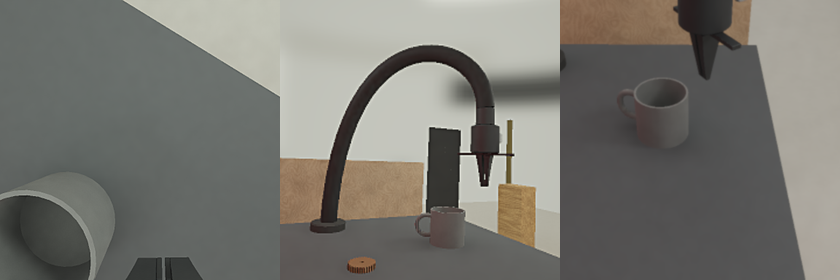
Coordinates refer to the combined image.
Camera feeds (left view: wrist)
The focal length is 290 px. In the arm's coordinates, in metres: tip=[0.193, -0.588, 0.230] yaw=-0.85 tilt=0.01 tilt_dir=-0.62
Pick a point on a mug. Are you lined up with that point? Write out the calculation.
Mug: at (41, 231)
Spot straight below the gripper: (159, 189)
Error right in the image ~ -0.101 m
Error up in the image ~ -0.033 m
Image right, in the arm's axes = (cos(yaw), sin(yaw)) = (cos(-0.85), sin(-0.85)) = (0.660, -0.751)
Image up, in the arm's axes = (-sin(yaw), cos(yaw)) = (0.751, 0.660)
Move = error right * image right + error up * image up = -0.101 * (0.660, -0.751) + (-0.033) * (0.751, 0.660) = (-0.091, 0.054) m
Target = tip + move = (0.193, -0.588) + (-0.091, 0.054) = (0.102, -0.534) m
Length of the move = sqrt((-0.091)**2 + 0.054**2) = 0.106 m
Lined up (within 0.02 m)? 0.106 >= 0.02, so no
